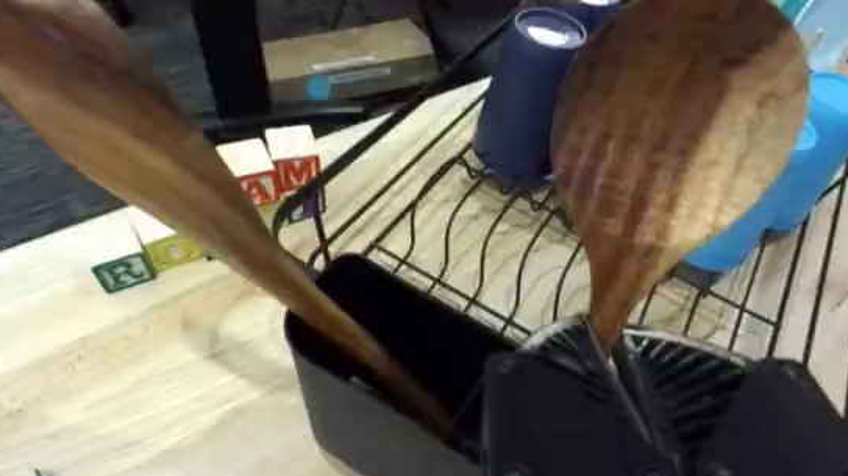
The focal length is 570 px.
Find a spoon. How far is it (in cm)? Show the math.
Location: (683, 141)
Opposite edges: (574, 65), (733, 221)
Apparent span = sqrt((733 - 574)**2 + (221 - 65)**2) = 223 px
Real span ~ 7.0 cm
Distance from the camera = focal length * real span / apparent span = 570 * 7.0 / 223 = 17.9 cm
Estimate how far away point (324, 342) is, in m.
0.223
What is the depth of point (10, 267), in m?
0.352
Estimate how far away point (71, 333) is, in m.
0.334
